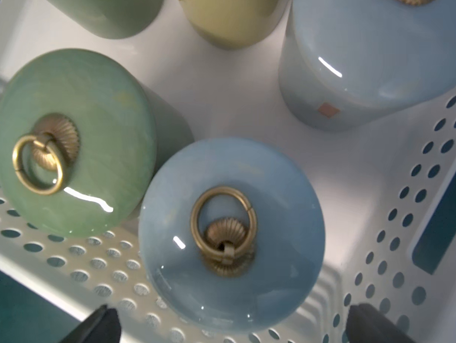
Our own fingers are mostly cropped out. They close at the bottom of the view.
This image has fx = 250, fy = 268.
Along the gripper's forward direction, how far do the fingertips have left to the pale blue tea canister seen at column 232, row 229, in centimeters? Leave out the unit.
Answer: 1
